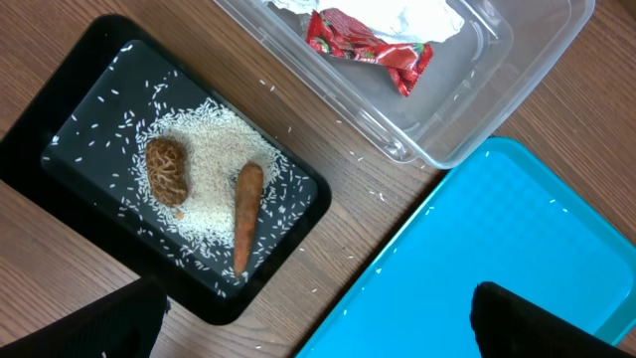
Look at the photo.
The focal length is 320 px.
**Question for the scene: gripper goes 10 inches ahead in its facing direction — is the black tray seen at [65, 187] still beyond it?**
No

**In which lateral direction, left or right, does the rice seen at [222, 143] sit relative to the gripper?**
Left

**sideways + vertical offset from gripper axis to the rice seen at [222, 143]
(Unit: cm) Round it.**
Left 10 centimetres / down 4 centimetres

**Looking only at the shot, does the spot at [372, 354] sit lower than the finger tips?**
Yes

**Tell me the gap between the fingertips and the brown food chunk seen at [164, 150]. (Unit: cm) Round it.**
27 centimetres

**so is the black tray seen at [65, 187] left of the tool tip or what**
Yes

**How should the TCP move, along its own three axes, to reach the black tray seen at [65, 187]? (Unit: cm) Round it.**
Left 26 centimetres / down 8 centimetres / forward 22 centimetres

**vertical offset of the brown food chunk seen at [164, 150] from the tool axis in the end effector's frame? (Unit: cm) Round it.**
Down 4 centimetres

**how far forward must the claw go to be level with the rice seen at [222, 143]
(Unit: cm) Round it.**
25 centimetres

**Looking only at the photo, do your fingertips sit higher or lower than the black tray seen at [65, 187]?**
Lower

